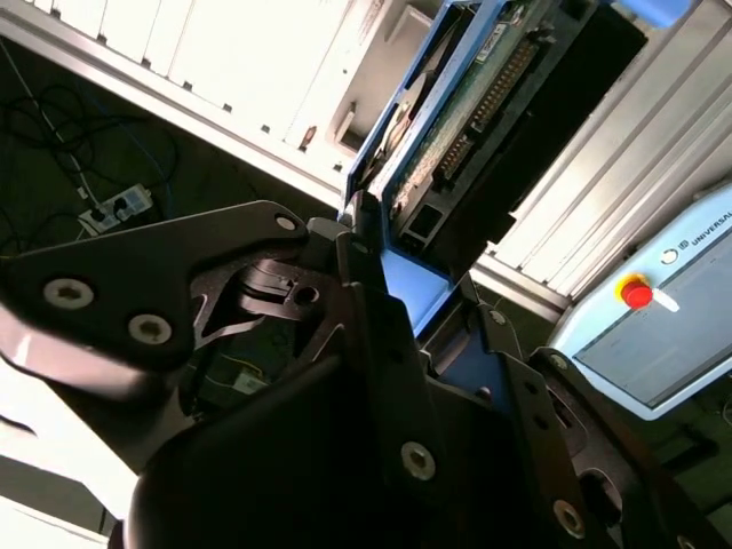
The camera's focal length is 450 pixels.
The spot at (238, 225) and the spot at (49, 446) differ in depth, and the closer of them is the spot at (49, 446).
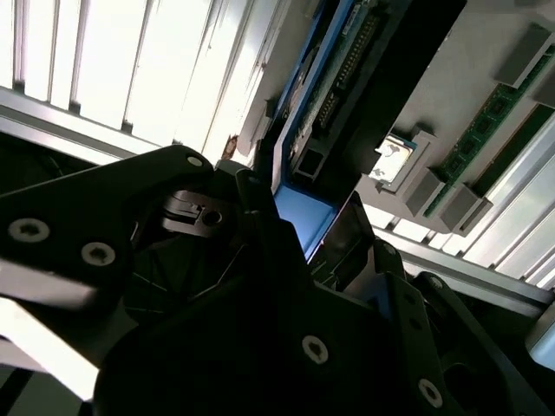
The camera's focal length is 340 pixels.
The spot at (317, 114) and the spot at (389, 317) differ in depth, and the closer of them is the spot at (389, 317).
